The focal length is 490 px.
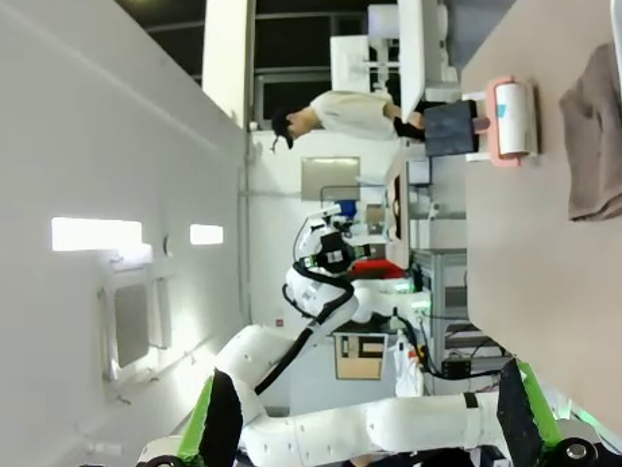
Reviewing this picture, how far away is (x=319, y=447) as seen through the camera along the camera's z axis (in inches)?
35.93

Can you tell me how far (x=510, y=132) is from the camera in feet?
2.247

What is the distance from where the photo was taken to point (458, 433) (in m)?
0.899

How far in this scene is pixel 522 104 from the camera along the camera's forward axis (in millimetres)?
677

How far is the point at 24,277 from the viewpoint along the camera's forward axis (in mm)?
1963

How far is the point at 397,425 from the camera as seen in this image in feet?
2.924

